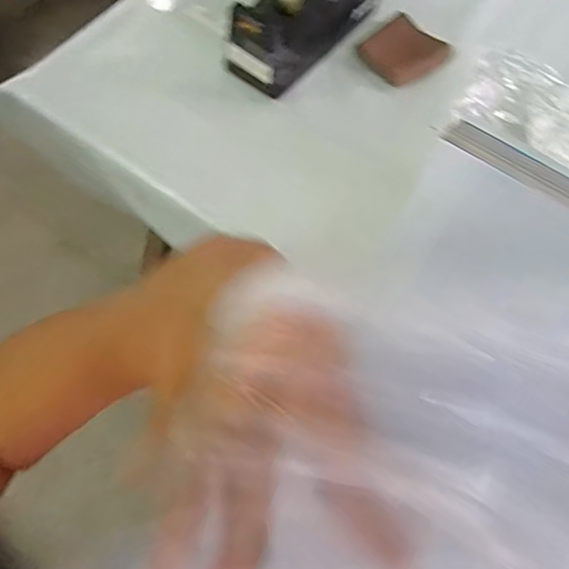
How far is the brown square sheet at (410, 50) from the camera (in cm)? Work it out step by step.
Opposite edges: (377, 76), (422, 30)
Real span ≈ 7.5 cm
Span in the image = √((422 - 377)² + (76 - 30)²) = 64 px
Focal length ≈ 560 px
Distance from the camera = focal length · real span / span in the image = 560 · 7.5 / 64 = 65.6 cm
